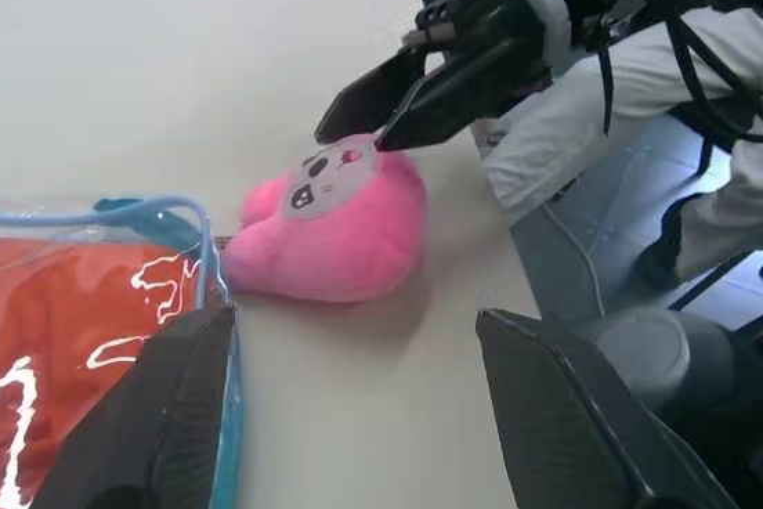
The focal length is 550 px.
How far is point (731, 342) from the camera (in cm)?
37.1
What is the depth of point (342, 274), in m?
0.236
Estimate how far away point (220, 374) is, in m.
0.092
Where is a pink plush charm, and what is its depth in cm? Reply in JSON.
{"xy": [331, 233], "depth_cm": 23.4}
